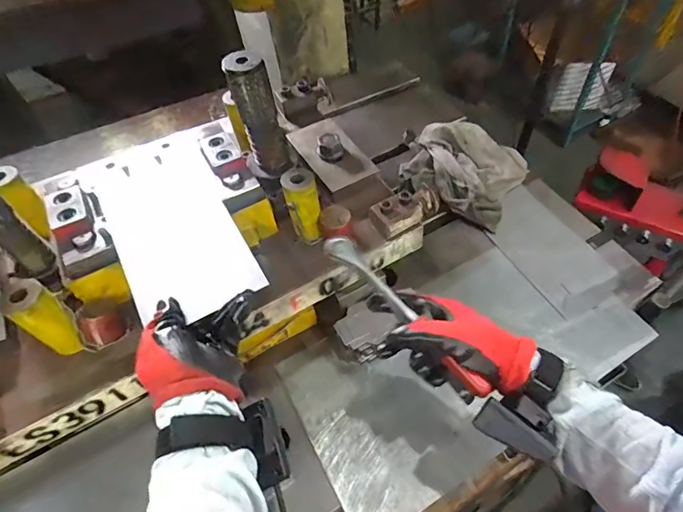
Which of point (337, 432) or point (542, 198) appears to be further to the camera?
point (542, 198)

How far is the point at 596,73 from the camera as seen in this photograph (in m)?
1.981

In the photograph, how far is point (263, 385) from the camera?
2.064ft

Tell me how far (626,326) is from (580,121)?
2.283 m

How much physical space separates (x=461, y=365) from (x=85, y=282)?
43.1 centimetres

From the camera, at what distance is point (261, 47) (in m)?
1.088

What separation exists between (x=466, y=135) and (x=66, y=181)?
0.639 m

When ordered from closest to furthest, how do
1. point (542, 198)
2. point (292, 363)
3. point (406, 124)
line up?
point (292, 363), point (542, 198), point (406, 124)

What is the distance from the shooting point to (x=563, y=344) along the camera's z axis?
631 mm

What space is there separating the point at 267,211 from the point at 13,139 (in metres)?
1.711

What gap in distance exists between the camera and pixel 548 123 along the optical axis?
255.7 cm

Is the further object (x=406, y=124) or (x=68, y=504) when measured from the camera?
(x=406, y=124)

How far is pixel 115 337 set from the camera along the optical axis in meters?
0.544

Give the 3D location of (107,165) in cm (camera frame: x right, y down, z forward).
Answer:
(-29.3, -11.6, 61.5)

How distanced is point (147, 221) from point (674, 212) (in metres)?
1.170

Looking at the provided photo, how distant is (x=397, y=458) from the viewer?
1.822ft

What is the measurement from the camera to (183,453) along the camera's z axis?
1.128 ft

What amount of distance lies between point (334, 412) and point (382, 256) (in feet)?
0.718

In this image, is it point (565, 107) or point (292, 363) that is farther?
point (565, 107)

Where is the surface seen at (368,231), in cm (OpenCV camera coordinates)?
(3.9, -3.5, 62.3)

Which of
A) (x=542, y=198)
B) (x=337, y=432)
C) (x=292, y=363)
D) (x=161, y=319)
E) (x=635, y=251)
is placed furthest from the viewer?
(x=635, y=251)

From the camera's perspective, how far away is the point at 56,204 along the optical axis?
0.556 metres

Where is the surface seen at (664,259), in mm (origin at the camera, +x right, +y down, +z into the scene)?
(916, 10, 1161)
